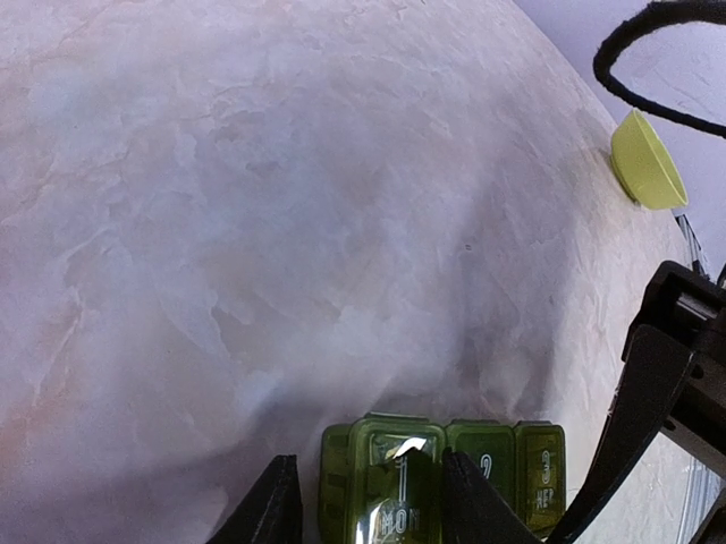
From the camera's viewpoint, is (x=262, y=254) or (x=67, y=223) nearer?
(x=67, y=223)

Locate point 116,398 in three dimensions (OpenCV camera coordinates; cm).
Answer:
(-6.1, 3.1, 8.3)

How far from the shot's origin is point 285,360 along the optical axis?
0.362 feet

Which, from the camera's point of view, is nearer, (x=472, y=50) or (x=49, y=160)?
(x=49, y=160)

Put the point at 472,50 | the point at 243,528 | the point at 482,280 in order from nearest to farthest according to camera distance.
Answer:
the point at 243,528 → the point at 482,280 → the point at 472,50

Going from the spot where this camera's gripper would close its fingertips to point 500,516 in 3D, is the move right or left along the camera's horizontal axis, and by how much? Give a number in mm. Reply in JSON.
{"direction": "right", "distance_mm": 24}

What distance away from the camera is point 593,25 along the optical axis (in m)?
0.439

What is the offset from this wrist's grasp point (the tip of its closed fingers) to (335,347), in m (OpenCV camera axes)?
(-0.010, -0.028, 0.026)

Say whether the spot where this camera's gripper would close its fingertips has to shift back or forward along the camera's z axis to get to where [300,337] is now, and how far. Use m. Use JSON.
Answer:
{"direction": "forward", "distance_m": 0.021}

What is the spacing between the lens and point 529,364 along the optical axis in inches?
6.48

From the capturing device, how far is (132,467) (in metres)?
0.079

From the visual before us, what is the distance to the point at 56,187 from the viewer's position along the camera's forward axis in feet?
0.295

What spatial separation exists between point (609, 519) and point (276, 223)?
0.738ft

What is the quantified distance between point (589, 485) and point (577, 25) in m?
0.612

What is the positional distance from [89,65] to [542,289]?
0.729ft

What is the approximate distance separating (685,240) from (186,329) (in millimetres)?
646

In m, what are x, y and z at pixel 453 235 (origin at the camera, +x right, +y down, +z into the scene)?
(0.038, -0.016, 0.167)

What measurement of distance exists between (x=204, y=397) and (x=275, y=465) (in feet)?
0.086

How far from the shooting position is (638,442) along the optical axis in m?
0.085

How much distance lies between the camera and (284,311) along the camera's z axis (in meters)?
0.116

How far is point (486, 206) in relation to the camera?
7.42 inches

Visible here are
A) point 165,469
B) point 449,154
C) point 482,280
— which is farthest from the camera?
point 449,154

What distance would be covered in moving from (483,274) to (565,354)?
0.066m

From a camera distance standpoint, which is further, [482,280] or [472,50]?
[472,50]

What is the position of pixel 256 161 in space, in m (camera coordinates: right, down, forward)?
(-0.036, -0.038, 0.129)

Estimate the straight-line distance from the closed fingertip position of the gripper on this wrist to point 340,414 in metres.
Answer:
0.022

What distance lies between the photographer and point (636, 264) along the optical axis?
0.940ft
